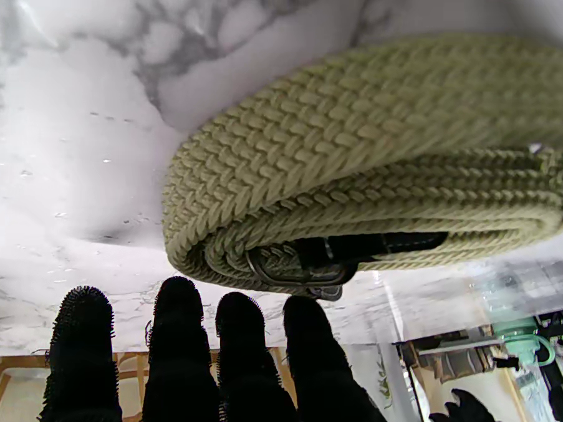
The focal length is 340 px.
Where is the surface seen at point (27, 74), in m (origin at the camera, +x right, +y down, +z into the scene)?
(-0.058, -0.031, 0.073)

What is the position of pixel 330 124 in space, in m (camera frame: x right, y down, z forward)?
(0.009, -0.017, 0.068)

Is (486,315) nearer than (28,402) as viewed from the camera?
No

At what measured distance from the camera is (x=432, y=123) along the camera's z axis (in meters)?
0.07

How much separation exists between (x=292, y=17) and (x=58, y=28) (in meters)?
0.05

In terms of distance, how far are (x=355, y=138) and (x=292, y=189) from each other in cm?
1.6

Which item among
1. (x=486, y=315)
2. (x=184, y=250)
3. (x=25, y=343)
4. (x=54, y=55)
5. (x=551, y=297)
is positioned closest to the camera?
(x=54, y=55)

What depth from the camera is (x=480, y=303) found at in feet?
1.70

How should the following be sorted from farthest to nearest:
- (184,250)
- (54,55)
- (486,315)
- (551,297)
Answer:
(486,315), (551,297), (184,250), (54,55)

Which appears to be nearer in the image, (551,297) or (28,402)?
(28,402)

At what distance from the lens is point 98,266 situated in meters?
0.18

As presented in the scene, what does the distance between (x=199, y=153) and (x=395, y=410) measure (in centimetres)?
146.7

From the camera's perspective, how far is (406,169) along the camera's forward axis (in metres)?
0.08

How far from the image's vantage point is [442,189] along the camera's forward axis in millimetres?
81

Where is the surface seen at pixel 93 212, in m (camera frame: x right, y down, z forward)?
(-0.075, 0.001, 0.130)

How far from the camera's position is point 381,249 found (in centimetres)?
10.2

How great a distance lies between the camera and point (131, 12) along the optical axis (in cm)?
6.7

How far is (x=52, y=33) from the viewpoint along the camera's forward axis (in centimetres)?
6.7

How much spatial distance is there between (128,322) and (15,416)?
1.076 feet

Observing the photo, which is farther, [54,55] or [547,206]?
[547,206]

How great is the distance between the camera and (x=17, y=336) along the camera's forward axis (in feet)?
0.95

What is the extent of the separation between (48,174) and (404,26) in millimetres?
110

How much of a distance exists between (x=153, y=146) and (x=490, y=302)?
56.1 cm
